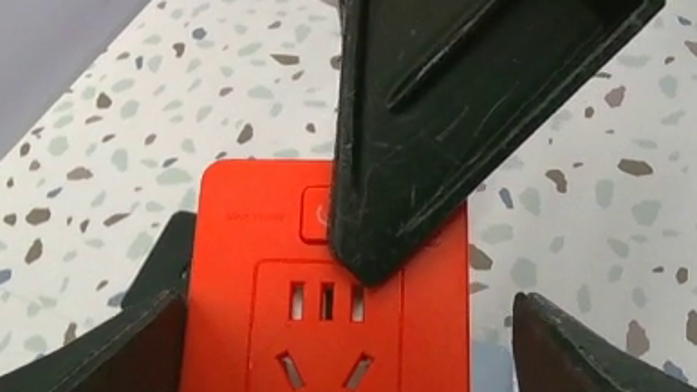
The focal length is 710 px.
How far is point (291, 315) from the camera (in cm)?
14.7
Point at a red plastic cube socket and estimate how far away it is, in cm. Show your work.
Pixel: (297, 353)
Edge pixels: (188, 296), (467, 304)
Size in pixels = √((467 - 188)² + (304 - 296)²) = 279 px
True size ≈ 5.8 cm
Depth = focal length · true size / size in pixels = 710 · 5.8 / 279 = 14.8 cm
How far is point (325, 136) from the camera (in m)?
0.487
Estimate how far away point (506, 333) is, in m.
0.376
